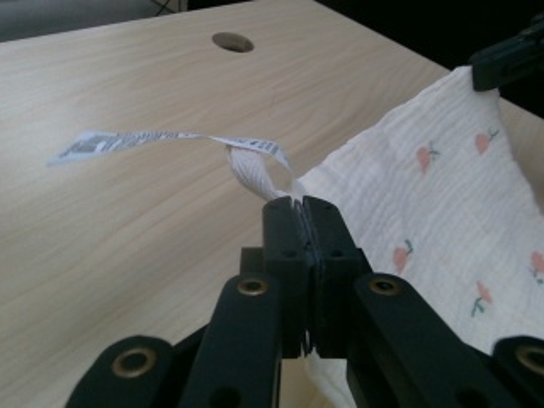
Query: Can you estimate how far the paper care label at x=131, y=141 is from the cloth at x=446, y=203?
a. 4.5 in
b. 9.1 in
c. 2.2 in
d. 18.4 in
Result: b
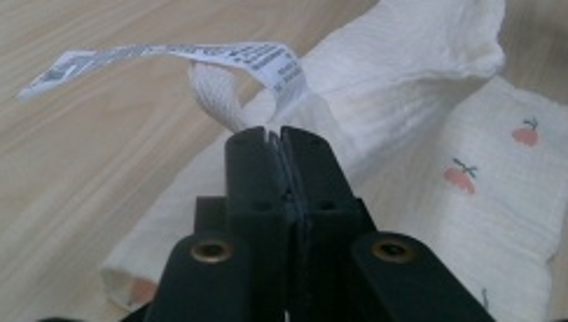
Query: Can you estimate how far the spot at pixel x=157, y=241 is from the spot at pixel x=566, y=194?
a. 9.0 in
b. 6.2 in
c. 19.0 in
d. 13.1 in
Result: a
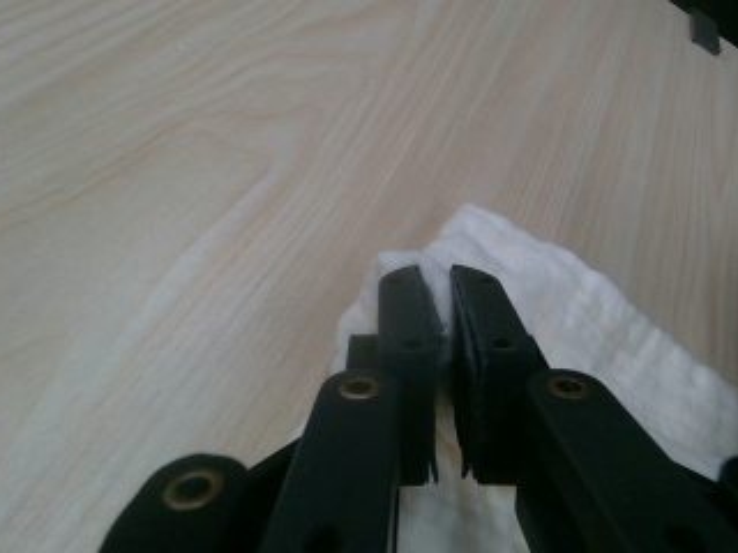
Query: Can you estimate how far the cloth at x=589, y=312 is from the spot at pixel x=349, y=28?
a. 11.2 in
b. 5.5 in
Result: b
